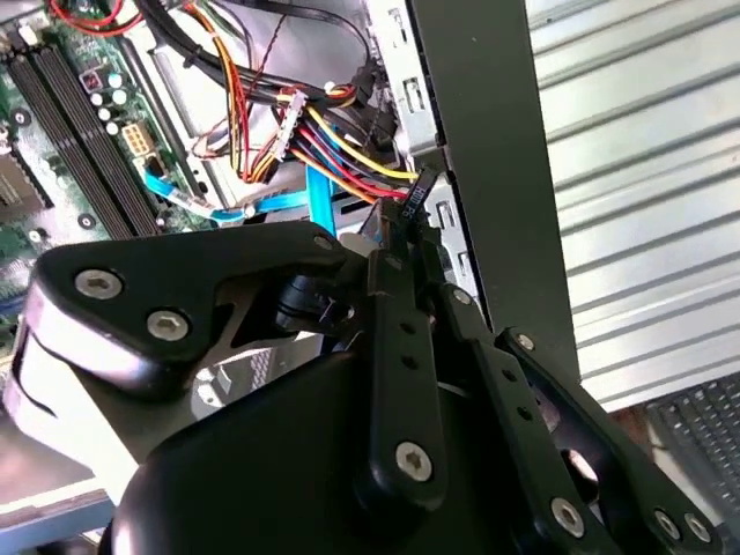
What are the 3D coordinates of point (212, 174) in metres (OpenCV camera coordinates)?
(-0.115, -0.074, 0.336)

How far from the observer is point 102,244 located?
7.8 cm

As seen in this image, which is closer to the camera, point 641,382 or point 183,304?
point 183,304

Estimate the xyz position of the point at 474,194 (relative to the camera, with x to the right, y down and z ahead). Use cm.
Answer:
(4.2, -3.1, 17.9)

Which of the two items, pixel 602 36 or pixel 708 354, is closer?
pixel 602 36

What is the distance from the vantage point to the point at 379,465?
2.42 inches

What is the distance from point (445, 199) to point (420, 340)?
10.3 centimetres

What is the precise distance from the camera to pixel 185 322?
73mm

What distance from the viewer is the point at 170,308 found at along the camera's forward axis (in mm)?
74

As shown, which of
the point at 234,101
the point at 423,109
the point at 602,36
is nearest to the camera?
the point at 423,109

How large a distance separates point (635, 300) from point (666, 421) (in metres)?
0.26

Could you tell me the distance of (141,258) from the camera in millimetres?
80

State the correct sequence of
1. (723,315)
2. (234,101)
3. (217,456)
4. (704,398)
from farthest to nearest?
(704,398), (723,315), (234,101), (217,456)

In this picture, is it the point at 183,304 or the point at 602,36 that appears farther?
the point at 602,36

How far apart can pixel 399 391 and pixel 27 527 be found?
271mm

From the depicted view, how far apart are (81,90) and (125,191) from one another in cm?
6.8

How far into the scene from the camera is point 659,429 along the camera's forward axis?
0.58 m

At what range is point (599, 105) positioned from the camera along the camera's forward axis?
34.0 centimetres

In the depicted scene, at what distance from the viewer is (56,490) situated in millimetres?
241

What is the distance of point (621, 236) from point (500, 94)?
0.930 ft

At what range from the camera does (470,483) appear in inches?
2.94

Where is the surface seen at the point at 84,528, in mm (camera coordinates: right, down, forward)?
(-151, 136, 242)

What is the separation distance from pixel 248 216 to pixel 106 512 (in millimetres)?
178
